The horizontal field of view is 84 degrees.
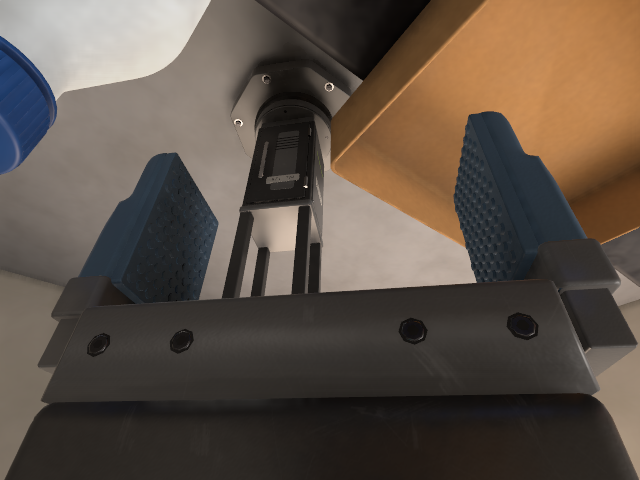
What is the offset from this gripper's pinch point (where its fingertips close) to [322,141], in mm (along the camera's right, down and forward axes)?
(6, -274, 947)

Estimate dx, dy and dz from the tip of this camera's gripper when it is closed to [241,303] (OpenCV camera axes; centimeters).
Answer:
(-1.7, 3.6, -5.8)

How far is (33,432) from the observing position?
2.42 inches

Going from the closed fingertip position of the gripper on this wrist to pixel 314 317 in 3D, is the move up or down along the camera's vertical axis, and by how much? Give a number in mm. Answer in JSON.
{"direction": "down", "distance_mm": 37}

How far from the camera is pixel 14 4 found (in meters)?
0.091

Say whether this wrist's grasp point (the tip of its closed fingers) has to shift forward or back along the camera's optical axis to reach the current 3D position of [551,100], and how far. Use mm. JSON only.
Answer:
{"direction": "forward", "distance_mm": 150}

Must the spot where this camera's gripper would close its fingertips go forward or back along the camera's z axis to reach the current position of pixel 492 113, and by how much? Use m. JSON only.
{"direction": "back", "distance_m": 0.025}

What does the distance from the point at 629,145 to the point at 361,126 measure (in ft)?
0.824

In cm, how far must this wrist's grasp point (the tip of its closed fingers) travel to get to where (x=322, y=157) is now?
96.0

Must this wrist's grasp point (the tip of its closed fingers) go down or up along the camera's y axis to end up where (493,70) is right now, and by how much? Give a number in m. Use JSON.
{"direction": "up", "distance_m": 0.102}

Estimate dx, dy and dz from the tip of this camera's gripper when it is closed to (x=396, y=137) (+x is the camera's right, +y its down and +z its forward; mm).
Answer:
(65, -66, 181)

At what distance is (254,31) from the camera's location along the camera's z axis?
0.940 meters

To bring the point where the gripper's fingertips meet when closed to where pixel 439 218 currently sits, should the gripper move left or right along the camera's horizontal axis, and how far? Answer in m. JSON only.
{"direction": "right", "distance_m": 0.111}

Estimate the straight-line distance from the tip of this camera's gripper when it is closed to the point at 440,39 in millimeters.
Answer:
131

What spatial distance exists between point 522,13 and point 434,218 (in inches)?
6.35

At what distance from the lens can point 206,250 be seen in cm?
13.7

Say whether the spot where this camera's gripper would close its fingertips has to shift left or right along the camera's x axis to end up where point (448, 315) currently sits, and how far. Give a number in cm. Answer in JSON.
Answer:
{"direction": "right", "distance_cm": 2.1}

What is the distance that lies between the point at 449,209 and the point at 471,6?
200mm

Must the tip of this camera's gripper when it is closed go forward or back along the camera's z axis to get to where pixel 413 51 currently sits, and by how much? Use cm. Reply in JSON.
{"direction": "forward", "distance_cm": 9.1}

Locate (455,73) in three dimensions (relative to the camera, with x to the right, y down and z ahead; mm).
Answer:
(101, -124, 265)
